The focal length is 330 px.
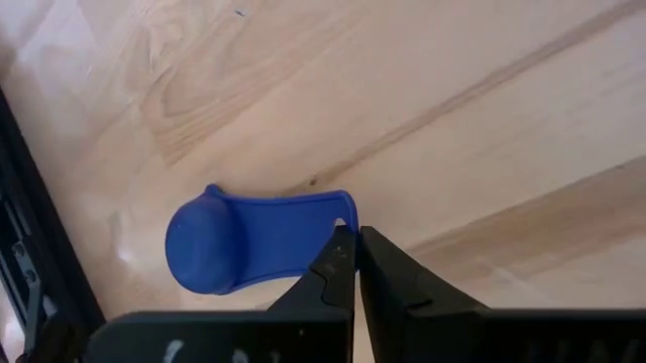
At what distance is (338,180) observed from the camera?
146 millimetres

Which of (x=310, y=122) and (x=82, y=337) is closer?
(x=310, y=122)

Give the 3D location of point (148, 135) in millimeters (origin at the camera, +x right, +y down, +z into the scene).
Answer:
(-104, -29, 191)

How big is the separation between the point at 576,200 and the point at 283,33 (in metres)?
0.132

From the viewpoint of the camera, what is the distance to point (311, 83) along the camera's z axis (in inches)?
5.65

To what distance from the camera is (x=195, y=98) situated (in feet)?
0.563

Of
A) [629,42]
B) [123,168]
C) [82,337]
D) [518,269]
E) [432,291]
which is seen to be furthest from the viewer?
[82,337]

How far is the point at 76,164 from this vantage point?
0.225 m

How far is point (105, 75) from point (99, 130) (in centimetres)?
3.6

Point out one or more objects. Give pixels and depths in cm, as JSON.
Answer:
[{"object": "table", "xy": [424, 111], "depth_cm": 12.6}, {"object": "small blue measuring cup", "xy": [247, 239], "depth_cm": 15.9}]

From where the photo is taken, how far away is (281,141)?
0.507 feet

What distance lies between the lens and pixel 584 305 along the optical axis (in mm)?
115

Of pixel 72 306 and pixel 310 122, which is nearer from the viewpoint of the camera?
pixel 310 122

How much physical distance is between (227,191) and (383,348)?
124 mm

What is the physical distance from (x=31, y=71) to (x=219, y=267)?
21.2 centimetres

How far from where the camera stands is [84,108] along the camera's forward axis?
0.694 ft

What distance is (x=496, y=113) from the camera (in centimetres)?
11.6

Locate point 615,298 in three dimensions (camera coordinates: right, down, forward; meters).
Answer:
(0.099, 0.039, 0.111)
